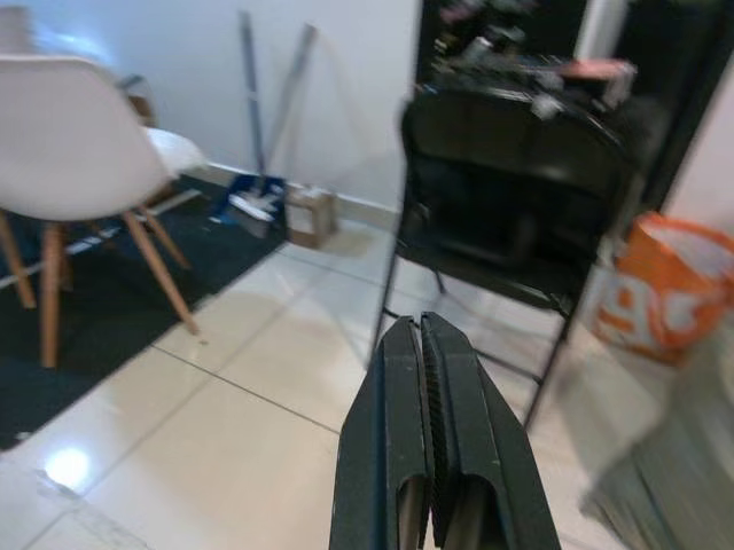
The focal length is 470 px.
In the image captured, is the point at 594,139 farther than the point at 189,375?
No

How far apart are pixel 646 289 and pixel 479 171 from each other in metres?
0.599

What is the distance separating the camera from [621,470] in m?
0.931

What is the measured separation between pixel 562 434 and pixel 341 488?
109.4cm

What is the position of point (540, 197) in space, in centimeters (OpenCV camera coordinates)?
(31.8, -13.5, 85.1)

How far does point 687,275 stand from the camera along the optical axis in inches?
42.35

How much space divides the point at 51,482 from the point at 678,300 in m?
1.414

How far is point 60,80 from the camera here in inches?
34.71

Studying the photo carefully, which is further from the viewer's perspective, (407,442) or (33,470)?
(33,470)

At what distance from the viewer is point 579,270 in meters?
0.861

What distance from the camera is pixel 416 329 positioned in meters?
0.108

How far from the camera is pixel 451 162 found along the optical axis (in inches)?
36.06

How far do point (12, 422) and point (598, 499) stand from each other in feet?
4.082

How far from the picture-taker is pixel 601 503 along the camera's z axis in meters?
0.889

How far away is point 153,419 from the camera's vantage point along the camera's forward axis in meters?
1.032

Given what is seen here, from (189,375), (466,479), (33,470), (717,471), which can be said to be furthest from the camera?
(189,375)

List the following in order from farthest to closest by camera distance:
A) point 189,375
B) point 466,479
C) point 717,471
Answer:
point 189,375 > point 717,471 > point 466,479

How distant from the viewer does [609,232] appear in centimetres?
82.5

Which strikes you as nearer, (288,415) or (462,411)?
(462,411)

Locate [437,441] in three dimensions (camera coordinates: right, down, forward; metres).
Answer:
(0.011, 0.026, 0.071)

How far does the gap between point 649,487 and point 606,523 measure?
10.4 centimetres

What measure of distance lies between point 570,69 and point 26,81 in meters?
1.010

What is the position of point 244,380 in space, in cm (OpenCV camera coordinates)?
(-29.9, 26.9, 113.0)
